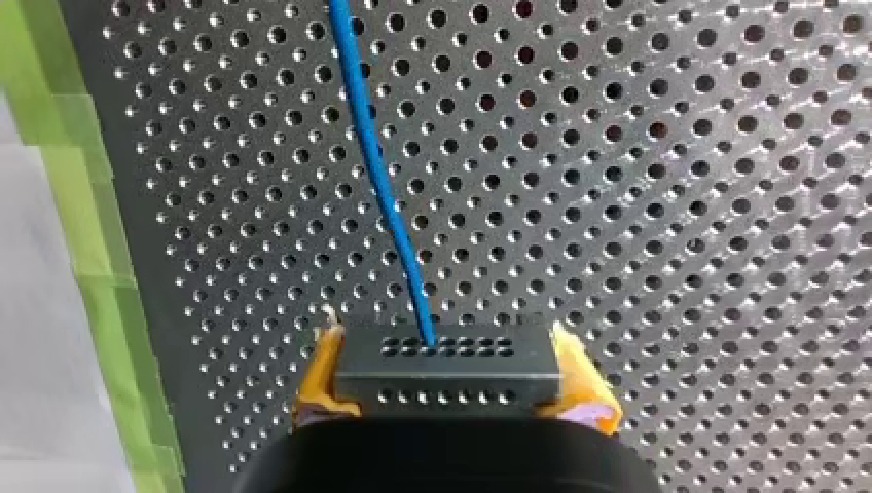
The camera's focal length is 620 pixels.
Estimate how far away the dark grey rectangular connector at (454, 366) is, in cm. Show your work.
Actual size ≈ 4.0 cm
Endpoints: (338, 366), (556, 366)
Apparent size = 556 - 338 = 218 px
Distance = focal length * actual size / apparent size = 620 * 4.0 / 218 = 11.4 cm
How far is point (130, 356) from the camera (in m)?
0.402
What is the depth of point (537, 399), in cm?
11.2
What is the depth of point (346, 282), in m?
0.355
